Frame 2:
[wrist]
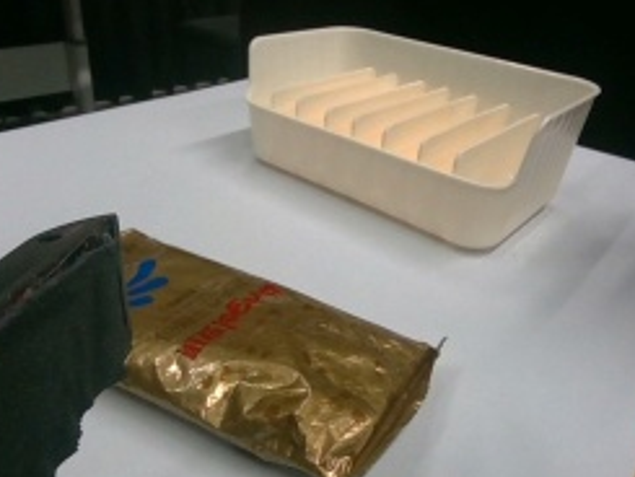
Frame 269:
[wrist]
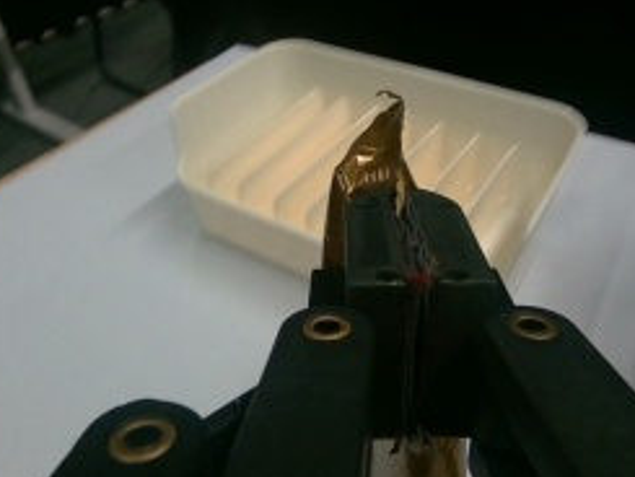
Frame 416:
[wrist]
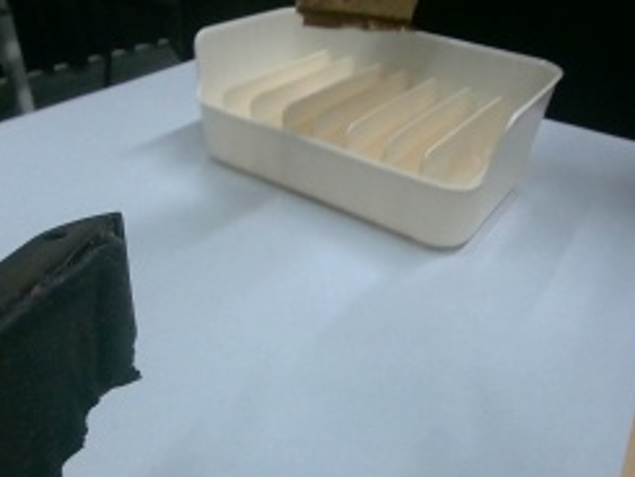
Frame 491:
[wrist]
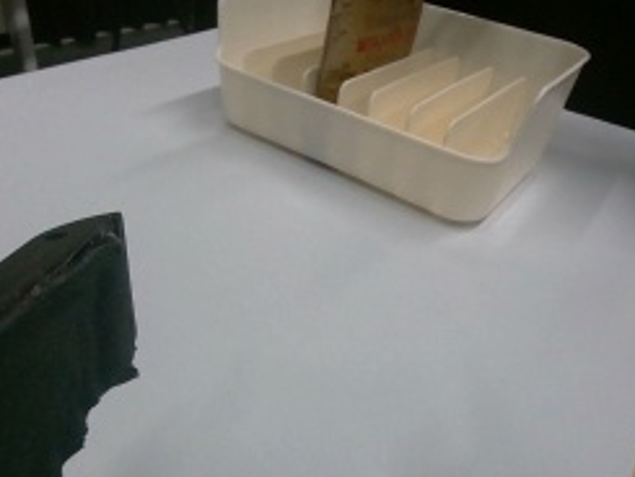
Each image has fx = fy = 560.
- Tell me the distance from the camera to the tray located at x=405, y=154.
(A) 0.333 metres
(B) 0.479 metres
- A
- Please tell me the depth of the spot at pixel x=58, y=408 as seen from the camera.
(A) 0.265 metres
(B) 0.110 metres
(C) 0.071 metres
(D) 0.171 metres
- C
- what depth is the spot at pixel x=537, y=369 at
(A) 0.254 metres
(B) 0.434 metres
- A
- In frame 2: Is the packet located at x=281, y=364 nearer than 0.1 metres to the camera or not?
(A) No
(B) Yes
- A
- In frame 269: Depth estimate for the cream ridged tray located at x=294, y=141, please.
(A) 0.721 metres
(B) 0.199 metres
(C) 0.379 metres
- C
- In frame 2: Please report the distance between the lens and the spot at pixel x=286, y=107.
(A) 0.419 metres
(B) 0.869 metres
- A
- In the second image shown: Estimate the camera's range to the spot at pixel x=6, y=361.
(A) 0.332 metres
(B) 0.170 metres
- A
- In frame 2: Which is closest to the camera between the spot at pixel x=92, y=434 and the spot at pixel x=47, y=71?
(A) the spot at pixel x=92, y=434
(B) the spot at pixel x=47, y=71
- A
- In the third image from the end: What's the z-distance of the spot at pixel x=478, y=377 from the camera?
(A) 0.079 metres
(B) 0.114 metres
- A
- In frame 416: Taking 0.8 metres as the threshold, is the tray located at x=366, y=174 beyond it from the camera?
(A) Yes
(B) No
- B
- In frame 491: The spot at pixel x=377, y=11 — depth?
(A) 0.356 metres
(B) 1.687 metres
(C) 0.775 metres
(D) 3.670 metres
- A
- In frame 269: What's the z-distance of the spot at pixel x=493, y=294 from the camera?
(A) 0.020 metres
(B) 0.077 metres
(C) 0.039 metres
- B
